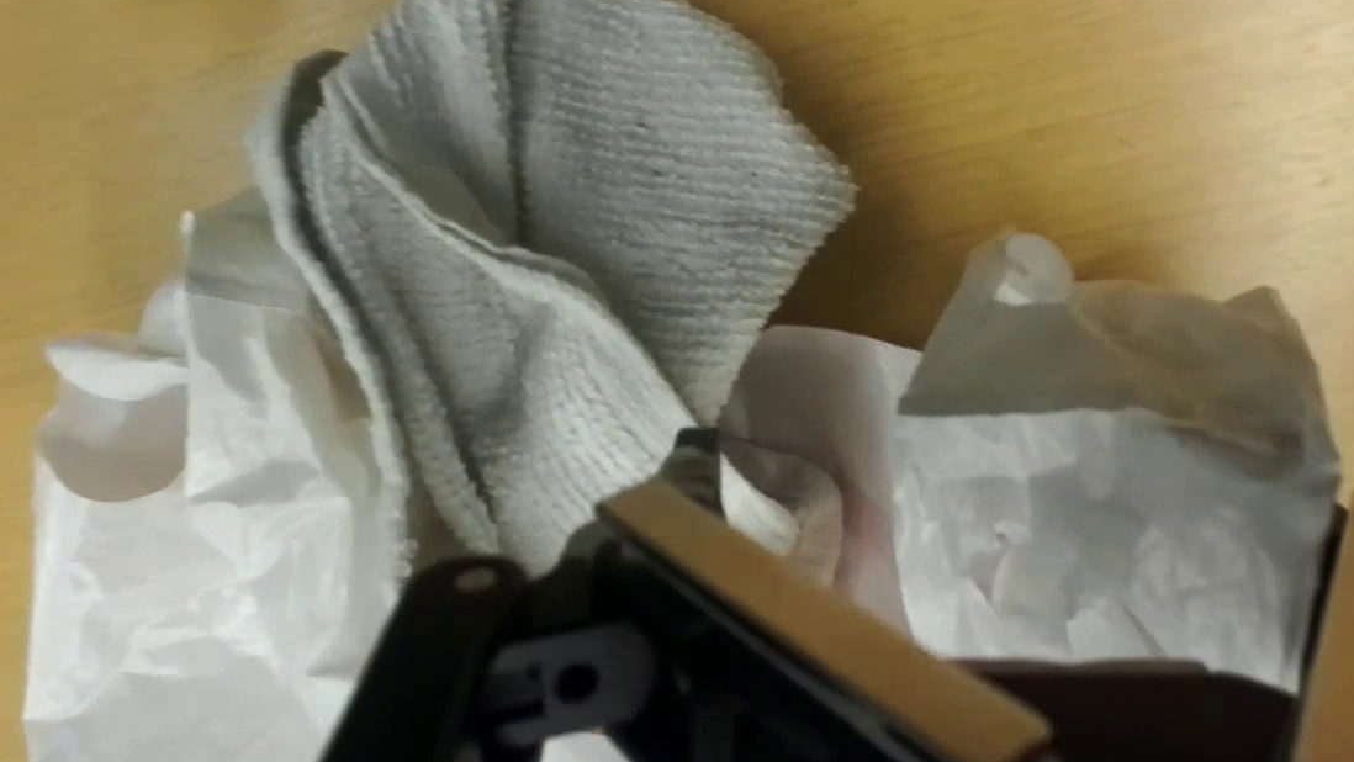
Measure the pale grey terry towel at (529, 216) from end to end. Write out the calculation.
Actual size: about 13.2 cm
Opposite edges: (369, 37), (711, 419)
Size in the image = sqrt((711 - 369)^2 + (419 - 37)^2) = 513 px
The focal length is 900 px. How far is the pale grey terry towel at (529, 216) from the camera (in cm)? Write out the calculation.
Distance from the camera = focal length * actual size / size in the image = 900 * 13.2 / 513 = 23.2 cm
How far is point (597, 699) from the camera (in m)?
0.112
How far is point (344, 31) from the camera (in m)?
0.286
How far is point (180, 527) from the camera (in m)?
0.278
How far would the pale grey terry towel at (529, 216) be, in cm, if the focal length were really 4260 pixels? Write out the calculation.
Distance from the camera = focal length * actual size / size in the image = 4260 * 13.2 / 513 = 109.6 cm
